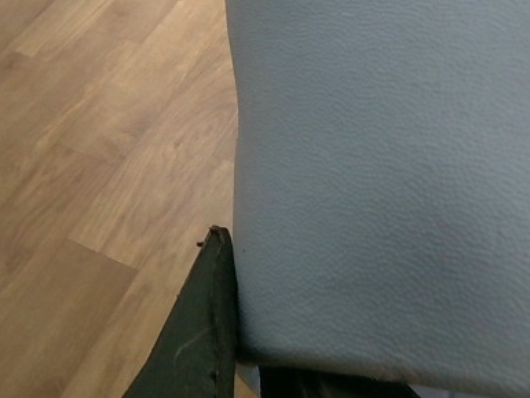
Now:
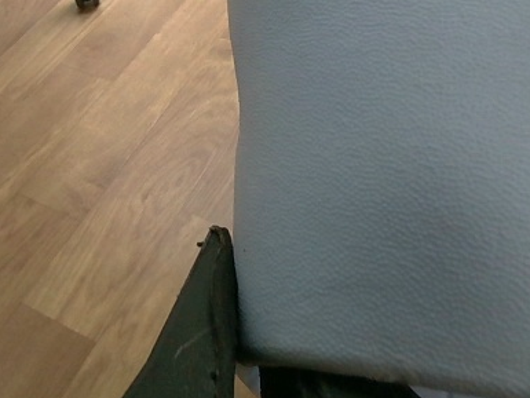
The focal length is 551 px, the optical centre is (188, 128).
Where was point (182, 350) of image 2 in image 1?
on the gripper
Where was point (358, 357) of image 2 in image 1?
on the gripper
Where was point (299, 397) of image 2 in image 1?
on the gripper
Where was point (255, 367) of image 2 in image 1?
on the gripper
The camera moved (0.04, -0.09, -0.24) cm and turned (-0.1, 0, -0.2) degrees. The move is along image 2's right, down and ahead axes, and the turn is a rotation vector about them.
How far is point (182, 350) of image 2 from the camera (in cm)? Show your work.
In image 1: it moves with the camera, so can't triangulate
Estimated depth ~ 6.6 cm
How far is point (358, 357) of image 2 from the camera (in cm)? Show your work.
In image 1: it moves with the camera, so can't triangulate
Estimated depth ~ 6.4 cm
